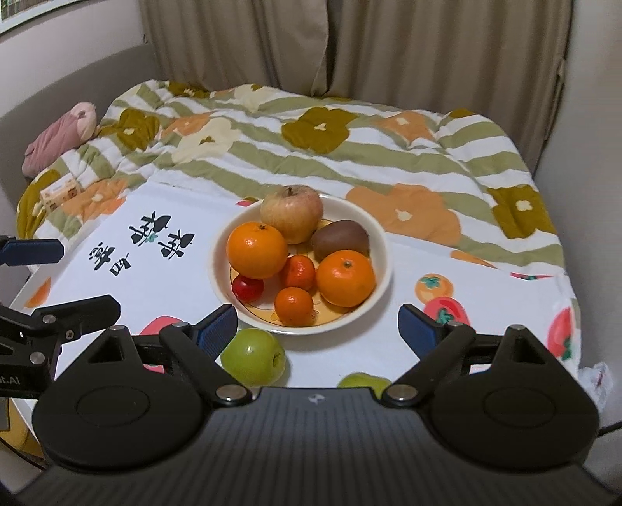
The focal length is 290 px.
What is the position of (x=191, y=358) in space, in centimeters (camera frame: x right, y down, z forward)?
(-3.4, 3.3, 6.9)

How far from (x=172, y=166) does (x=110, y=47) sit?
102.8cm

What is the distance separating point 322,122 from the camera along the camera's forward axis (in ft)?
3.087

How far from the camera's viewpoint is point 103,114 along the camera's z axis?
102.5cm

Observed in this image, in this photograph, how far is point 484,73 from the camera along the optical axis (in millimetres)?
928

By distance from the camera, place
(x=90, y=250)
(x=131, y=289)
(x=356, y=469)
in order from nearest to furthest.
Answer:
(x=356, y=469)
(x=131, y=289)
(x=90, y=250)

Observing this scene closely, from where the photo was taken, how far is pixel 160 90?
116.3cm

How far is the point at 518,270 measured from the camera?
499 mm

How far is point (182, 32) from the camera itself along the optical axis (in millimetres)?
1164

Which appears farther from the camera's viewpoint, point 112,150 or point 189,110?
point 189,110

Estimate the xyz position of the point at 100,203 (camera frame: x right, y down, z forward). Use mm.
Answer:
(-684, -114, 739)

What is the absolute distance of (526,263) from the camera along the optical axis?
507mm

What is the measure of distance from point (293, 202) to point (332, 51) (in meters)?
1.041

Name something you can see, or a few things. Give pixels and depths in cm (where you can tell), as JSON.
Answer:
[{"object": "pale apple", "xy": [292, 212], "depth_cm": 31.4}, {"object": "kiwi", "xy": [341, 239], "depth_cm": 31.4}, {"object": "pink plush toy", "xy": [58, 136]}, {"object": "cream bowl", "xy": [382, 249], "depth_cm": 31.5}, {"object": "small box", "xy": [60, 193]}]

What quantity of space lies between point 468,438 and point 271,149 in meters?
0.923

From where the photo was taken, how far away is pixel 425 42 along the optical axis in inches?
36.88

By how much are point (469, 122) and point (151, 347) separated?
110.3 centimetres

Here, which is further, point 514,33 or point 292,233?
point 514,33
